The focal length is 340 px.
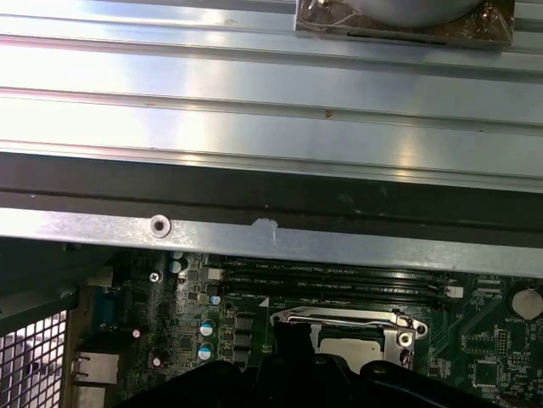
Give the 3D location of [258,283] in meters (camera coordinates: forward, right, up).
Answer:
(0.219, -0.007, -0.049)

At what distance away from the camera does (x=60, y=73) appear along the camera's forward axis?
24.8cm

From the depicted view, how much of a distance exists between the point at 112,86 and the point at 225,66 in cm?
8.5

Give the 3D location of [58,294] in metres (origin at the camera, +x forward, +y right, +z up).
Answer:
(0.148, -0.094, -0.039)

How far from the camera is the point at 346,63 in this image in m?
0.25

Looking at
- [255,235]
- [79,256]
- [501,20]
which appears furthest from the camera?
[501,20]

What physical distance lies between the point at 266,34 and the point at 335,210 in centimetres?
22.1

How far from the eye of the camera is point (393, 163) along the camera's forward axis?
24.9cm

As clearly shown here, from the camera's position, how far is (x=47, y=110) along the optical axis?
247mm

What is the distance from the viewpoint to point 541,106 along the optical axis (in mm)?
251

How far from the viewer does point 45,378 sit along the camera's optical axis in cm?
16.8

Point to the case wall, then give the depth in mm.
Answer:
(271, 229), 74 mm

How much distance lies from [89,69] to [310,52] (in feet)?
0.54

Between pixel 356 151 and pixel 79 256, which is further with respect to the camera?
pixel 356 151

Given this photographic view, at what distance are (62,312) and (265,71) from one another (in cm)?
20.5

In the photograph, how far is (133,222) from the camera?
0.247ft

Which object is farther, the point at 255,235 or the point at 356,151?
the point at 356,151

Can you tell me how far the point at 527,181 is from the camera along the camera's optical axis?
0.788 feet
